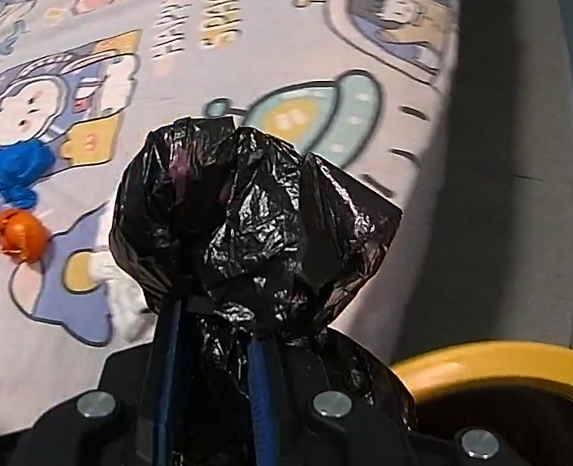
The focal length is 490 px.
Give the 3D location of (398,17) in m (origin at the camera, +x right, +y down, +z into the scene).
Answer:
(0.140, -0.250, 0.530)

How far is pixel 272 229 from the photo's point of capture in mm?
106

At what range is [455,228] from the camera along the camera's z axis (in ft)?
2.954

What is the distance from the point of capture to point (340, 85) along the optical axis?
1.544ft

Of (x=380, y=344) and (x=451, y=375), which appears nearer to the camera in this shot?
(x=451, y=375)

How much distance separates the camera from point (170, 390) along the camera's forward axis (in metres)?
0.084

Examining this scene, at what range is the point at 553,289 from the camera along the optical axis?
31.36 inches

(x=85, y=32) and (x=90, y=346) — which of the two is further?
(x=85, y=32)

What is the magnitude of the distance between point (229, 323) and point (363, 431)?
0.042m

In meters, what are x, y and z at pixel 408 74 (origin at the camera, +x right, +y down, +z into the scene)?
(0.132, -0.162, 0.483)

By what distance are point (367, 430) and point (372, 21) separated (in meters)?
0.532

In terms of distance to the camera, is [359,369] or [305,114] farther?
[305,114]

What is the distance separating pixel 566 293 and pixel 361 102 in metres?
0.602

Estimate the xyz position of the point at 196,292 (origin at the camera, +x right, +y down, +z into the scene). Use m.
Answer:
(-0.020, 0.014, 0.109)

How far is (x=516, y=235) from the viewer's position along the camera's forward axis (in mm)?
869

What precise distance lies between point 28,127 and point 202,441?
0.542 metres

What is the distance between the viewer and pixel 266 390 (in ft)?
0.287

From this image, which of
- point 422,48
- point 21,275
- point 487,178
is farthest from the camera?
point 487,178

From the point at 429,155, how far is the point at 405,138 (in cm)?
2.9

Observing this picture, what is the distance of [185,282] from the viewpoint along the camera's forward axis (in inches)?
4.27

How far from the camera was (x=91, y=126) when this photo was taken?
504 mm

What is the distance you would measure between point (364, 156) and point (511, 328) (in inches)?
21.14

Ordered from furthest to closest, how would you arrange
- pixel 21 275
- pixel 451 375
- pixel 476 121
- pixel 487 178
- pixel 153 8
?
1. pixel 476 121
2. pixel 487 178
3. pixel 153 8
4. pixel 21 275
5. pixel 451 375
